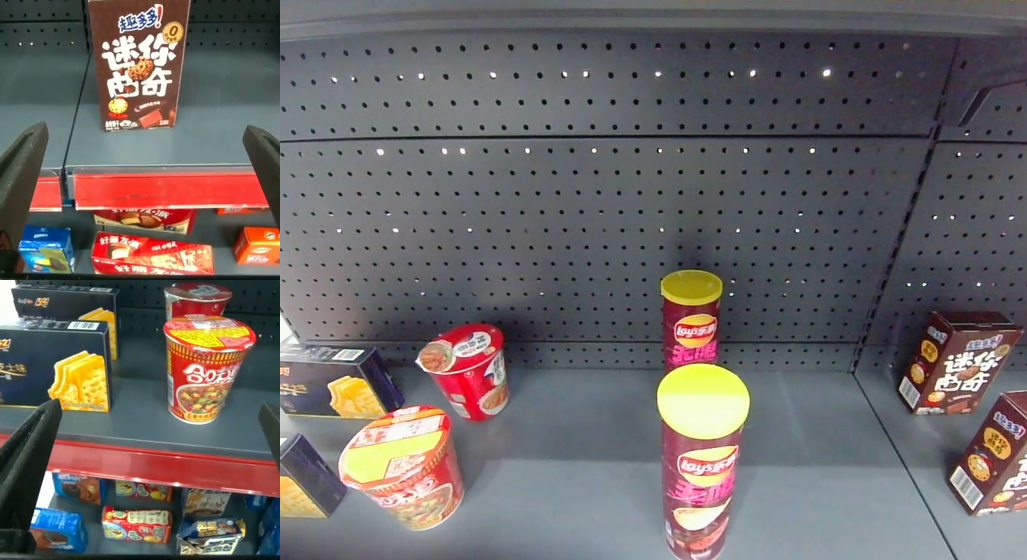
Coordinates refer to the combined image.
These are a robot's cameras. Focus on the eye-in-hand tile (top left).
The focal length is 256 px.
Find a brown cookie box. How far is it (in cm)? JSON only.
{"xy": [137, 65], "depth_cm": 25.1}
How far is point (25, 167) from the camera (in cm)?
9.5
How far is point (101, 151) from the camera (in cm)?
28.3
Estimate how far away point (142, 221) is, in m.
0.613
